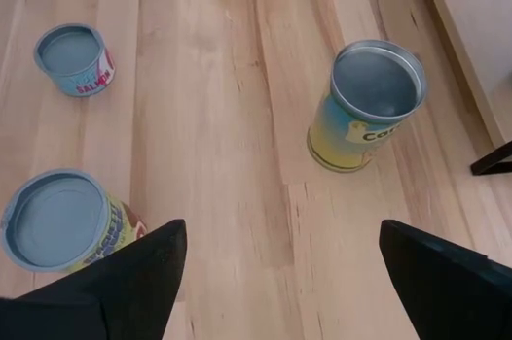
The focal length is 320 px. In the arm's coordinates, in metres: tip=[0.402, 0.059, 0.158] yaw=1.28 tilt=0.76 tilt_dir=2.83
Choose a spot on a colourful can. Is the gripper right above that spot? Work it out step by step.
Colourful can: at (69, 223)
Where the gripper would land: (268, 277)
Gap right in the image ~ -0.128 m
Gap up in the image ~ 0.023 m
Image right, in the arm's axes = (cos(yaw), sin(yaw)) = (cos(1.28), sin(1.28)) = (0.287, 0.958)
Image up, in the arm's axes = (-sin(yaw), cos(yaw)) = (-0.958, 0.287)
Move = gap right * image right + gap up * image up = -0.128 * (0.287, 0.958) + 0.023 * (-0.958, 0.287) = (-0.059, -0.116) m
New position = tip + move = (0.402, 0.059) + (-0.059, -0.116) = (0.343, -0.057) m
Distance to move = sqrt((-0.059)**2 + (-0.116)**2) = 0.130 m
Lined up (within 0.02 m)? 0.130 >= 0.02, so no
